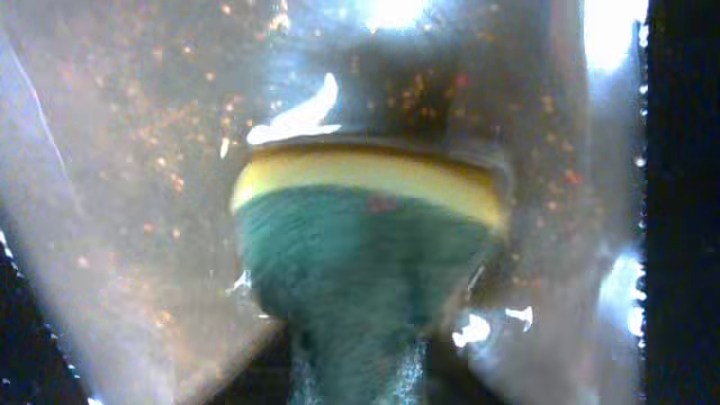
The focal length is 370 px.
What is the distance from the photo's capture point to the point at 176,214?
103 mm

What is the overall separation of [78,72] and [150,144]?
24 mm

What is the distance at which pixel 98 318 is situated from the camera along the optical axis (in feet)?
0.380

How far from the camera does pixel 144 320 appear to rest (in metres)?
0.115

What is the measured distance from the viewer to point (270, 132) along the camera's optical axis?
92mm

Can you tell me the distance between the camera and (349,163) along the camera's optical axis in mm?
82

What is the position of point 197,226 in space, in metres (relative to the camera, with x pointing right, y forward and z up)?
(-0.045, 0.103, -0.007)

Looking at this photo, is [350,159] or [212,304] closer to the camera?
[350,159]

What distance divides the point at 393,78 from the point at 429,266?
0.144 ft

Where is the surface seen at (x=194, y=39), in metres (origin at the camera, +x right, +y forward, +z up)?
(-0.039, 0.088, 0.039)

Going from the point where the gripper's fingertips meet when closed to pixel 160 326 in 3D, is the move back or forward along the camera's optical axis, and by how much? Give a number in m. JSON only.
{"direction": "forward", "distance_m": 0.021}

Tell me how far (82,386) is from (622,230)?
0.174 metres

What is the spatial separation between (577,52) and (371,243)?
0.063 m

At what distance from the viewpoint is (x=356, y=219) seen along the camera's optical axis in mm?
81

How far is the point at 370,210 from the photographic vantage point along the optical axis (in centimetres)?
8.0

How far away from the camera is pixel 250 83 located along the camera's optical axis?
3.53 inches

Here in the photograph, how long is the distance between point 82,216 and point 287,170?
67 mm

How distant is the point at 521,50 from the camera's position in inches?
3.22

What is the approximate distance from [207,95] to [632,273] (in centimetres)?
12.0

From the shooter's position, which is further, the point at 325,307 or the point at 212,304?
the point at 212,304

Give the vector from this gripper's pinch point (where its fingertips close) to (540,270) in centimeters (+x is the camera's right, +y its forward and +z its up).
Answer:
(5.0, 0.4, 1.6)

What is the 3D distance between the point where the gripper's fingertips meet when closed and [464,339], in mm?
32

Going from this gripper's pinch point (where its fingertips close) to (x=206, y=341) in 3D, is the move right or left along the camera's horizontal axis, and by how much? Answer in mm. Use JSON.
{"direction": "left", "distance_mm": 48}

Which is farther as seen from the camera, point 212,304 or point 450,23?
point 212,304

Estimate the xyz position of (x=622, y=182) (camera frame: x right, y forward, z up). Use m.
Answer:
(0.065, 0.089, 0.004)
